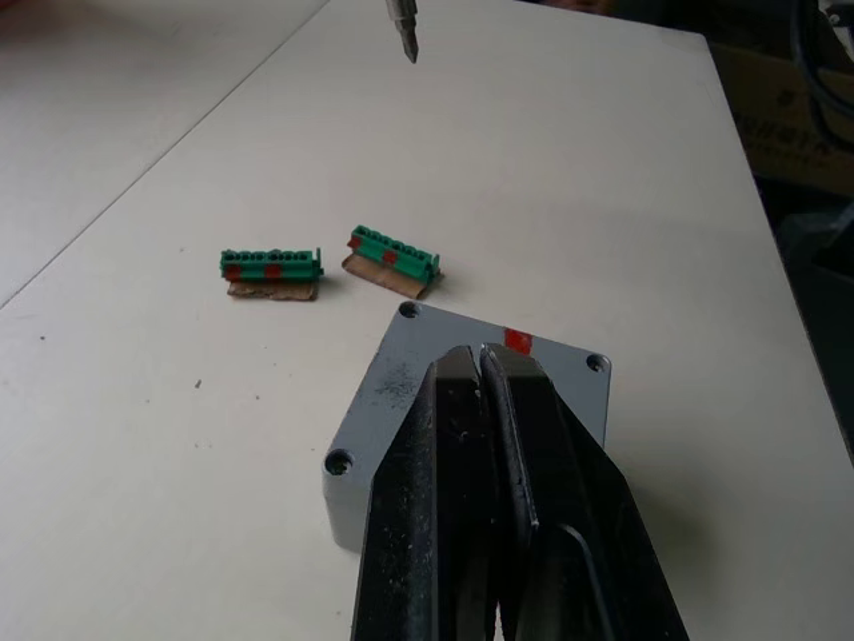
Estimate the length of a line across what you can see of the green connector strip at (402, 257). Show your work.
Physical size ≈ 4.8 cm
Edges: (351, 238), (438, 272)
Apparent size = √((438 - 351)² + (272 - 238)²) = 93 px
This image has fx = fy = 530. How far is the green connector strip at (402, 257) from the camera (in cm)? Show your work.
Distance from the camera = focal length · physical size / apparent size = 530 · 4.8 / 93 = 27.4 cm
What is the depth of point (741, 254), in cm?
31.9
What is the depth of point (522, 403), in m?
0.07
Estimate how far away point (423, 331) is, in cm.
18.2
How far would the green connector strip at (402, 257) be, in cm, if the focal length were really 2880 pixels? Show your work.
Distance from the camera = focal length · physical size / apparent size = 2880 · 4.8 / 93 = 148.6 cm
